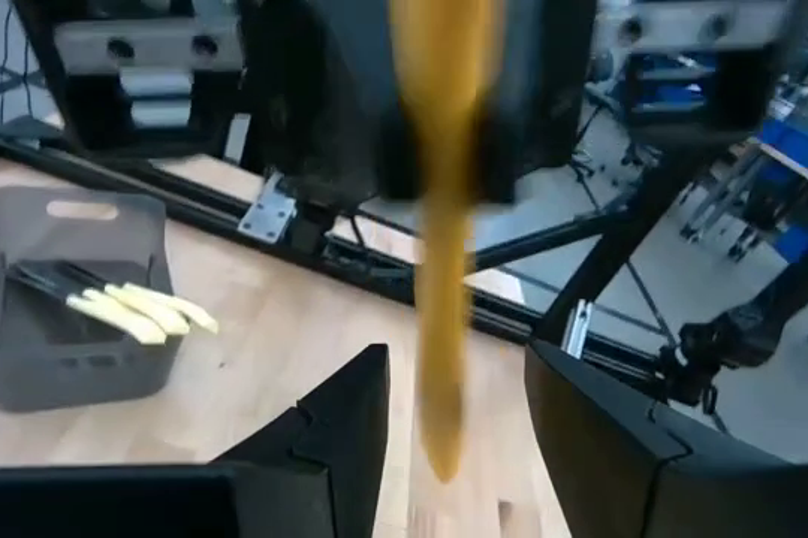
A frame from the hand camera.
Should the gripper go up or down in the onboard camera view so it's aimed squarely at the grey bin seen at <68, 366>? down
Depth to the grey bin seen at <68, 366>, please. 33.9 centimetres
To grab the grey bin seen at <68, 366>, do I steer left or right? left
